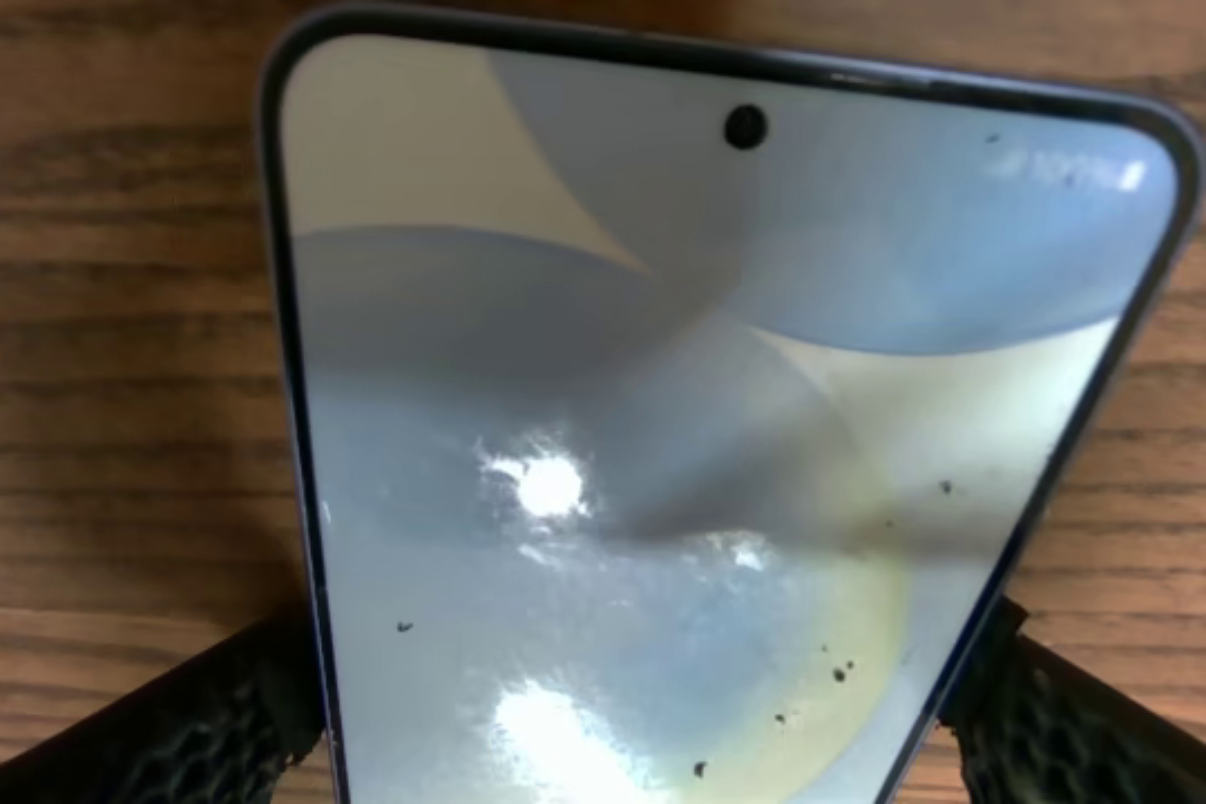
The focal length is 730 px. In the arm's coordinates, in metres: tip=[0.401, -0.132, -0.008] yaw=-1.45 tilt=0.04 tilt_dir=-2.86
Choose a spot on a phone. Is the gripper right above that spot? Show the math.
Phone: at (715, 293)
Spot straight below the gripper: (593, 659)
Gap right in the image ≈ 0.011 m
Gap up in the image ≈ 0.052 m
Image right, in the arm's axes = (cos(yaw), sin(yaw)) = (cos(-1.45), sin(-1.45)) = (0.121, -0.993)
Image up, in the arm's axes = (-sin(yaw), cos(yaw)) = (0.993, 0.121)
Move = gap right × image right + gap up × image up = 0.011 × (0.121, -0.993) + 0.052 × (0.993, 0.121) = (0.053, -0.005) m
Target = tip + move = (0.401, -0.132) + (0.053, -0.005) = (0.454, -0.137) m
Length of the move = √(0.053² + (-0.005)²) = 0.053 m
Lined up (within 0.02 m)? 0.053 ≥ 0.02, so no
